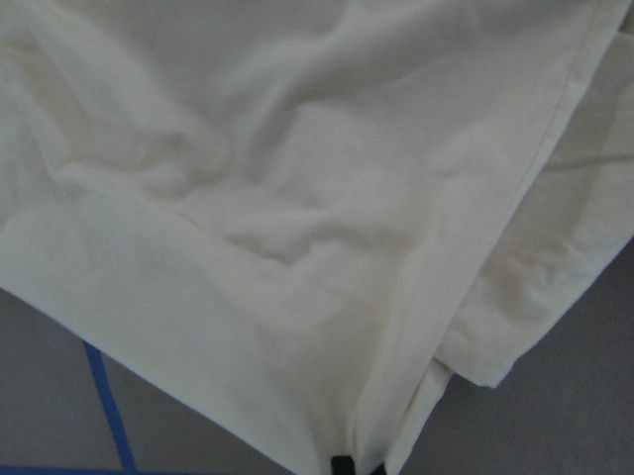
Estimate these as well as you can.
**Question:** How far away does the spot at 324,292 sit from the point where this was shot (metres)? Roughly is fine.
**Answer:** About 0.20 metres.

**Question:** So how far away from us is the spot at 396,36 in this picture (metres)? Roughly is fine.
**Answer:** The camera is 0.19 metres from the spot at 396,36.

**Question:** how much further is the spot at 37,240 than the spot at 386,338 from the cam
In metres, please. Roughly is fine.
**Answer:** Around 0.06 metres deeper.

**Question:** How much is the distance from the spot at 397,244 to the spot at 396,36 (metres)? Roughly is fine.
**Answer:** The distance is about 0.09 metres.

